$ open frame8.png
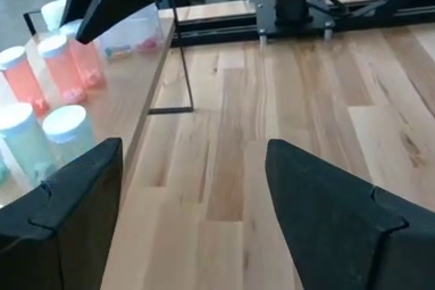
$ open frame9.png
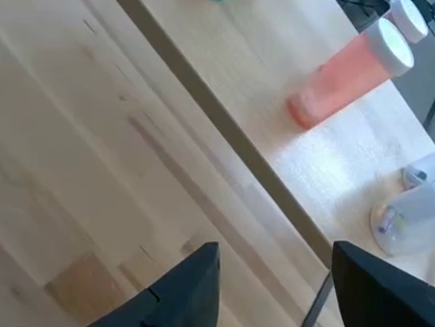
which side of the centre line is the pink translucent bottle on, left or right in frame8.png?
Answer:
left
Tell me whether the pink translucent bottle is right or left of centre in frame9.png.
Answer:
right
